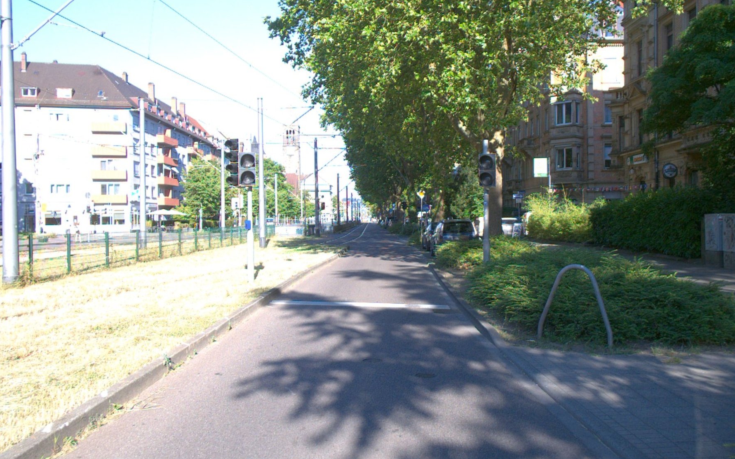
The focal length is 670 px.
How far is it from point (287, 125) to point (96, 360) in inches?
1155

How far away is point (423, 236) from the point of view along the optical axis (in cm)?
3830

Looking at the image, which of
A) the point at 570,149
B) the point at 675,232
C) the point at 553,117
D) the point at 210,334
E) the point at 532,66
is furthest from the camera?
the point at 570,149

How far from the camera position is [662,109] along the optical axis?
17.4m

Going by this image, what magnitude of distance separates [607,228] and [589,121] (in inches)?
1173

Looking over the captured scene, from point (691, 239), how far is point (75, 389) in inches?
746

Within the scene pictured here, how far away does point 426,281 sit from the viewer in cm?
1620

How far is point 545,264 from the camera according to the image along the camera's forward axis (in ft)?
35.2

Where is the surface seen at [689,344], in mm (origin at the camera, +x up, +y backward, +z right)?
(-1317, -7928, 3883)

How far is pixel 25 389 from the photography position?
553 centimetres

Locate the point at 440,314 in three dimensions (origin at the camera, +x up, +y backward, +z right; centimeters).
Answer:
(-133, -1090, 121)

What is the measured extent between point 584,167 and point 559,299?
161 ft

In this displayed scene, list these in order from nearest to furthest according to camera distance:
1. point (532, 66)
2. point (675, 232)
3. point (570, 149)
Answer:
point (532, 66), point (675, 232), point (570, 149)

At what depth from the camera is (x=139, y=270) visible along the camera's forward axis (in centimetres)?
1818

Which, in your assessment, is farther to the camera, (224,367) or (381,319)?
(381,319)

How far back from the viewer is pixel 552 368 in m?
6.86

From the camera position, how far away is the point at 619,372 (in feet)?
21.3

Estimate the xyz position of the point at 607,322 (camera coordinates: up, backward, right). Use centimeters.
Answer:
(-114, -850, 308)

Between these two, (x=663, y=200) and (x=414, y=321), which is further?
(x=663, y=200)

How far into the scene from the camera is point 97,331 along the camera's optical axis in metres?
8.57

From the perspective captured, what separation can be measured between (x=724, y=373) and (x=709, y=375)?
0.20 meters

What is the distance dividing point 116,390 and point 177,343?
214cm

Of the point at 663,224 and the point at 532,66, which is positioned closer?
the point at 532,66
